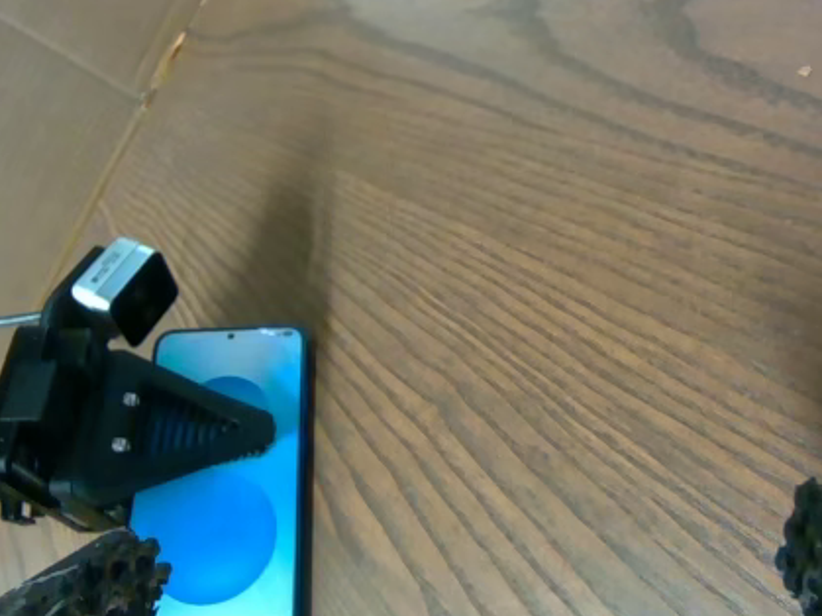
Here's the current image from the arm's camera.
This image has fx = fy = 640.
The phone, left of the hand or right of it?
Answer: left
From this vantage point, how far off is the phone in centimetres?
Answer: 28.3
